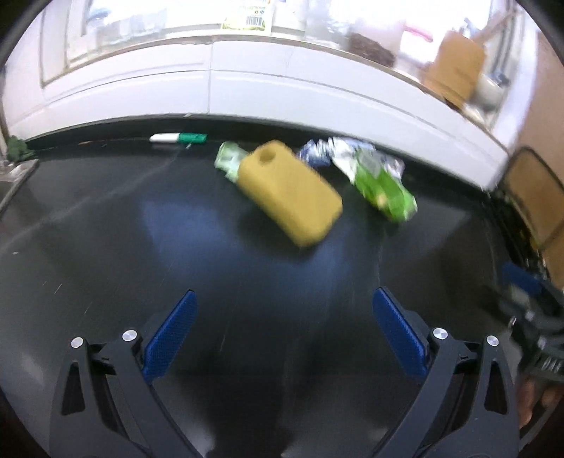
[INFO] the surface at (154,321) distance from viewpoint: 7.7 centimetres
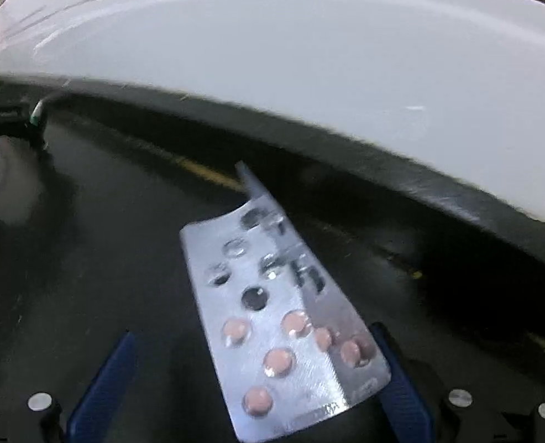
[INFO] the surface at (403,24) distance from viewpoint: 7.3 centimetres
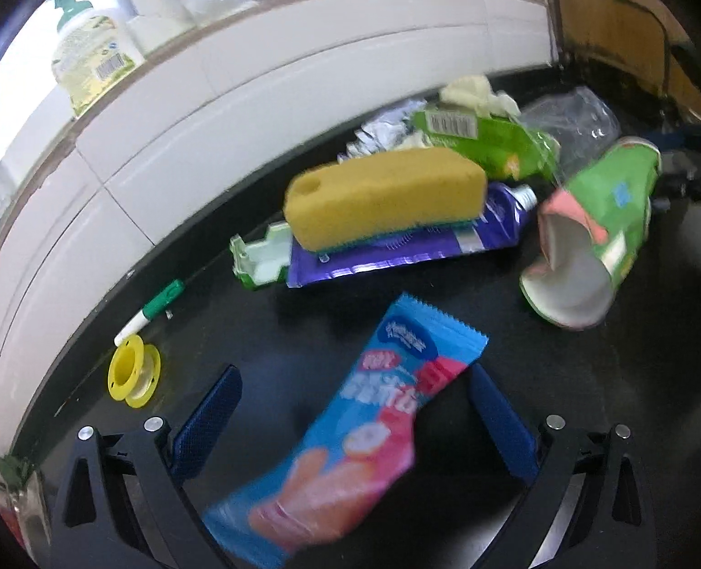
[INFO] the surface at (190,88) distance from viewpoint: 14.0 centimetres
